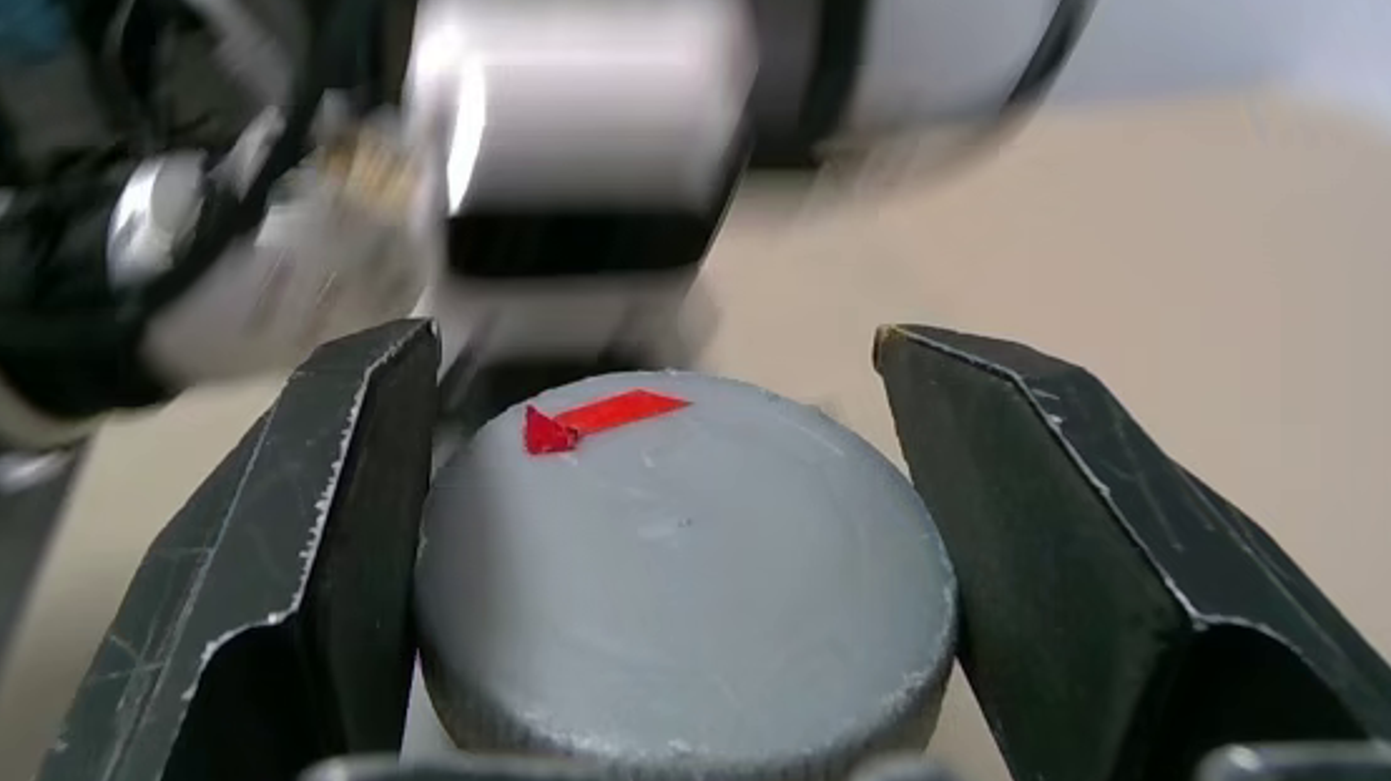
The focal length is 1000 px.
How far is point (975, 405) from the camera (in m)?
0.09
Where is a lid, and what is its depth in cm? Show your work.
Position in the image: (686, 583)
Edges: (415, 569), (955, 623)
Apparent size = sqrt((955 - 415)**2 + (623 - 569)**2) = 543 px
Actual size ~ 4.3 cm
Depth = focal length * actual size / apparent size = 1000 * 4.3 / 543 = 7.9 cm
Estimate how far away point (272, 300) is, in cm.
24.4
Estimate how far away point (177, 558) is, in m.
0.06
